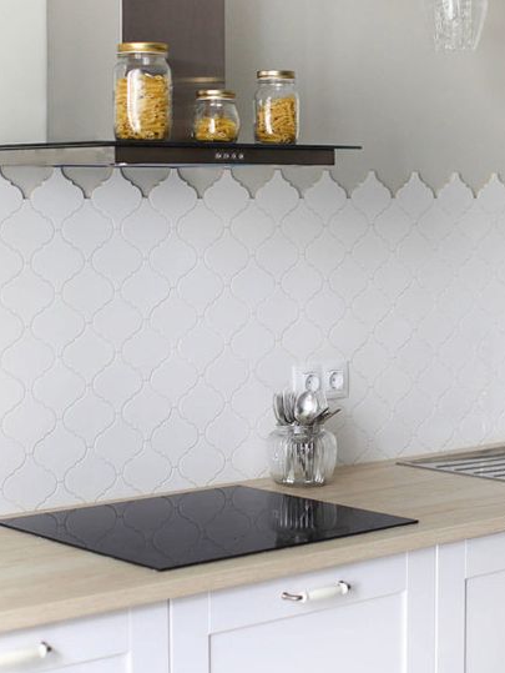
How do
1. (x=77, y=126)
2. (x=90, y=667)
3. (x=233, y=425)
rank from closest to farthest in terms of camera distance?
1. (x=90, y=667)
2. (x=77, y=126)
3. (x=233, y=425)

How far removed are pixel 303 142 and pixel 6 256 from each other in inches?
31.1

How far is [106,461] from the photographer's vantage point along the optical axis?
107 inches

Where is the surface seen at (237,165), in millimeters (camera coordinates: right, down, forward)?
(-27, -312, 2458)

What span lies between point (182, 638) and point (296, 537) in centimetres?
33

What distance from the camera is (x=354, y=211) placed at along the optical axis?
3.14 m

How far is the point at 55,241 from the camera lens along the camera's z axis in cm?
261

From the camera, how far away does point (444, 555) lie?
2.48 meters

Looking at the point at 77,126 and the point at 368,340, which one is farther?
the point at 368,340

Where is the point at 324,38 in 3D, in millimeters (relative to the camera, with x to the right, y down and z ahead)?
(164, -678, 3050)

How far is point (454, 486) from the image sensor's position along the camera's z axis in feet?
9.49

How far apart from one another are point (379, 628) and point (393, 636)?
0.14 ft

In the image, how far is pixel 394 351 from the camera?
3236mm

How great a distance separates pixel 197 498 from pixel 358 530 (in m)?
0.45

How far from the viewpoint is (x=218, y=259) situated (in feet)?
9.44

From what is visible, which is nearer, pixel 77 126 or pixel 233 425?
pixel 77 126

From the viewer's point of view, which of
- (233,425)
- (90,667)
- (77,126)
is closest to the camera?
(90,667)

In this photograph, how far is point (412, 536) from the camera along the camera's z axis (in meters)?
2.40

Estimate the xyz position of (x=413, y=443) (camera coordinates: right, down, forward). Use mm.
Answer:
(390, 260, 3285)

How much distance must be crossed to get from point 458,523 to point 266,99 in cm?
87

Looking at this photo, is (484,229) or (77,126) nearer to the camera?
(77,126)

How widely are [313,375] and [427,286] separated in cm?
43

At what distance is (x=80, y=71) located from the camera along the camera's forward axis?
2.47 meters
